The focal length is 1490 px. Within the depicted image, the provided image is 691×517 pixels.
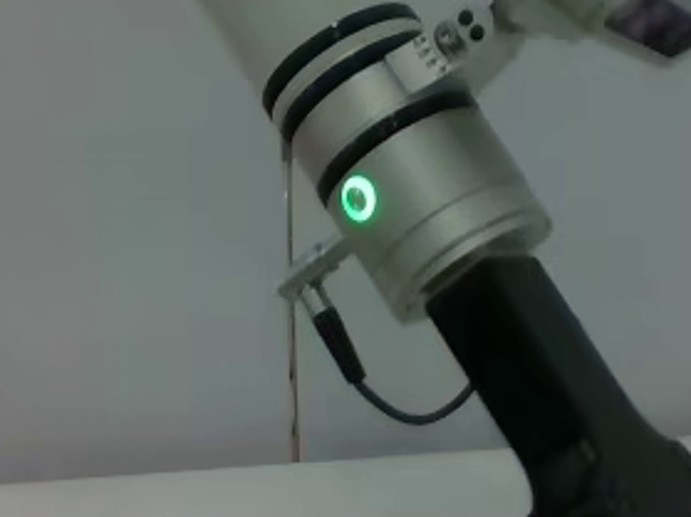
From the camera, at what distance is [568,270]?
80.2 cm

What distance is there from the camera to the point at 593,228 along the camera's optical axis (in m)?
0.799

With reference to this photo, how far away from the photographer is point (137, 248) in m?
0.768

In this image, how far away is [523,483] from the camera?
746mm

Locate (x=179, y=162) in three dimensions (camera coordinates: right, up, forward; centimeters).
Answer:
(-8.4, 4.9, 76.2)

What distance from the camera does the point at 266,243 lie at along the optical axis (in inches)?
30.60

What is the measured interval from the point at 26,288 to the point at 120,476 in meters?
0.107

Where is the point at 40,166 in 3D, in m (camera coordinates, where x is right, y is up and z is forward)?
(-0.152, 0.046, 0.753)

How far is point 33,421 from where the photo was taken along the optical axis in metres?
0.781

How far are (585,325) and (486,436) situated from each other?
8.1cm

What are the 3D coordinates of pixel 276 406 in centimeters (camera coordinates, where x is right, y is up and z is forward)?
(-3.7, -7.9, 79.8)

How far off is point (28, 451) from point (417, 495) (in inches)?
8.14

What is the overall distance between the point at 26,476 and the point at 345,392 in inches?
6.75

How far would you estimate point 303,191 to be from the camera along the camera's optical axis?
2.538ft

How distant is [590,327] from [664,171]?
9.3cm

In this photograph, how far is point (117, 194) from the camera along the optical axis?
0.761m

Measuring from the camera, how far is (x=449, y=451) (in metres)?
0.815

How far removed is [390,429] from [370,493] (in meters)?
0.079
